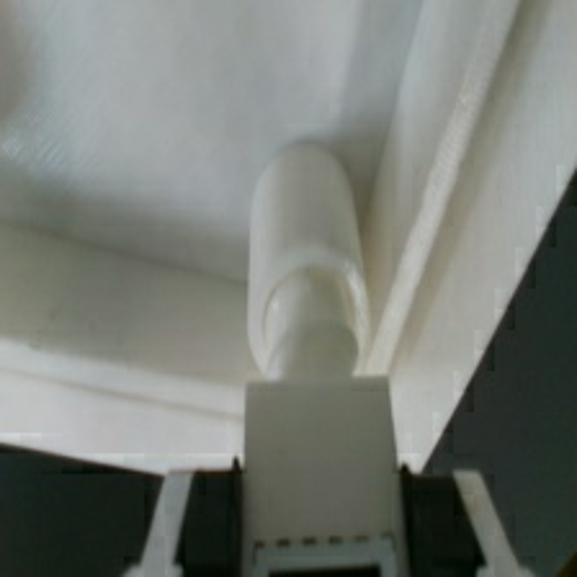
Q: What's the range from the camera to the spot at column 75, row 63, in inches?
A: About 4.1 in.
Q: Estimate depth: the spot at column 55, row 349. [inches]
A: Looks like 4.4 in.
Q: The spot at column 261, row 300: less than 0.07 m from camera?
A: No.
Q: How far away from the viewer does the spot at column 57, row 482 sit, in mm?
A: The spot at column 57, row 482 sits about 182 mm away.
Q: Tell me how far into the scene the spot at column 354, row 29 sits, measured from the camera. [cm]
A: Looks like 10.4 cm.
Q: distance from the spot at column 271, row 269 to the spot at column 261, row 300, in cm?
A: Around 0.5 cm.
